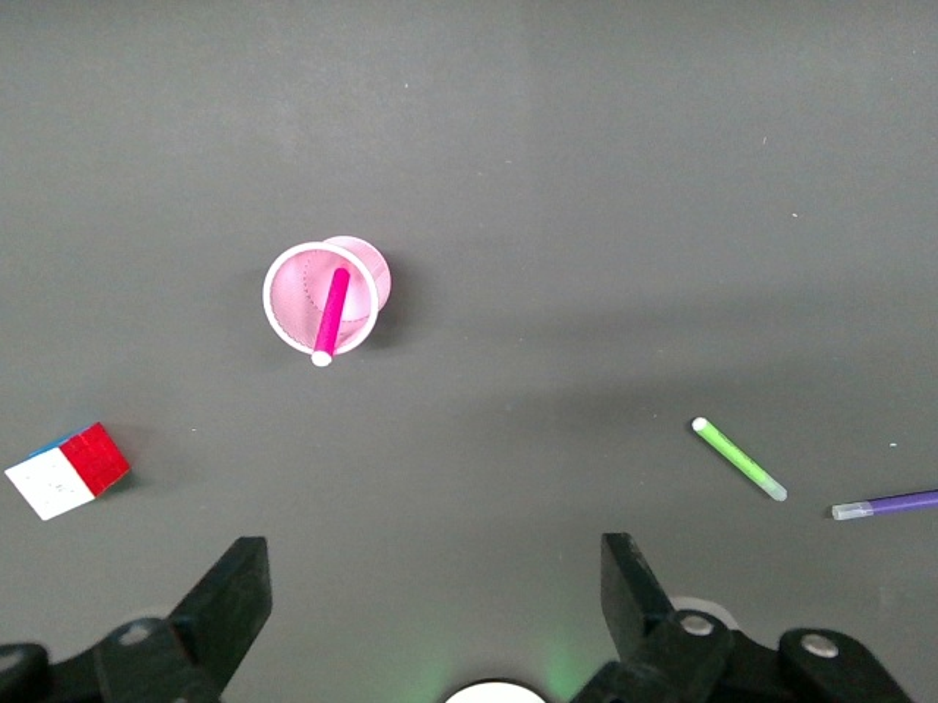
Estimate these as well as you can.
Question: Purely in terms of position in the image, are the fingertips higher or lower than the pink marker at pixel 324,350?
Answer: lower

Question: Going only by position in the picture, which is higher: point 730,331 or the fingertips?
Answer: point 730,331

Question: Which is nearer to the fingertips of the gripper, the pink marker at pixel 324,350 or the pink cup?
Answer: pink marker

